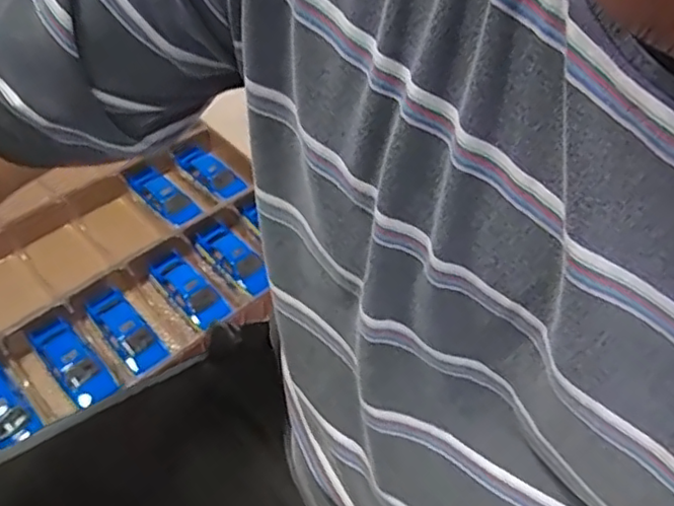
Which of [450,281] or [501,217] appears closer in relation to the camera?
[501,217]

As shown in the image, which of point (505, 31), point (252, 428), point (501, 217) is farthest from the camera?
point (252, 428)

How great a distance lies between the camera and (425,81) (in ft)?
0.726

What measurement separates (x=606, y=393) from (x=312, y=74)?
0.535 ft

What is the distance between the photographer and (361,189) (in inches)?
10.21

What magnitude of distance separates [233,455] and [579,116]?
36.1 cm

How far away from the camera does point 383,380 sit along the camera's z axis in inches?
12.00

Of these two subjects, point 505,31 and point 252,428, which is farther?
point 252,428

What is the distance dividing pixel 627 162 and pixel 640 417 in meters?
0.096

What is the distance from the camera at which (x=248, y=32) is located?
0.831 ft

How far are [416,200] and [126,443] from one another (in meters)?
0.324

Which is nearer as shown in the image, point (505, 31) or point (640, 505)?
point (505, 31)

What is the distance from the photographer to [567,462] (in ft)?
0.882

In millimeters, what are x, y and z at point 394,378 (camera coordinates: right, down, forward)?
(27, 60, 303)

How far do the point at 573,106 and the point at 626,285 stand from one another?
6.3 centimetres

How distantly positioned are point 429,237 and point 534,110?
2.63 inches

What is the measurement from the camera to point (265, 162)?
0.946 ft

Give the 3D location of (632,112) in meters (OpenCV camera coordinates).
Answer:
(0.088, -0.042, 0.189)

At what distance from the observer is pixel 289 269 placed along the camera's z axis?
325 millimetres

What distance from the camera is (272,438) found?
47.0 centimetres

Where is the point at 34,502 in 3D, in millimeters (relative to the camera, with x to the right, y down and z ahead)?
(-204, 168, 426)

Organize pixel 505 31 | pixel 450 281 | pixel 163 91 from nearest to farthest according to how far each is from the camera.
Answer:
pixel 505 31 → pixel 450 281 → pixel 163 91

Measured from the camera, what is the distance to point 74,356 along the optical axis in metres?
0.691
